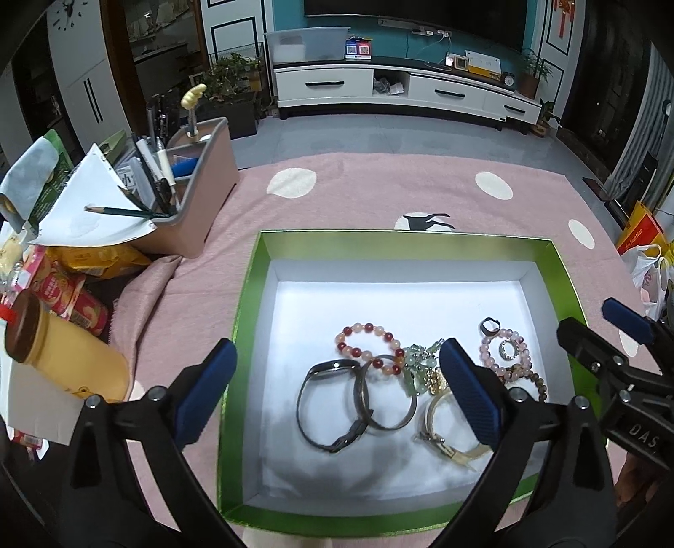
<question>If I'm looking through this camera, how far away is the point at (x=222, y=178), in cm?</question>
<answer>31.5</answer>
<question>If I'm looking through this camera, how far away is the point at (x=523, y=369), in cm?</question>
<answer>18.1</answer>
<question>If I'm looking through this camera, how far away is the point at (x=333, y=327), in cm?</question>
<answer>22.7</answer>
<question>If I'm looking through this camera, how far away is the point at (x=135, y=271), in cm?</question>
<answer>24.7</answer>
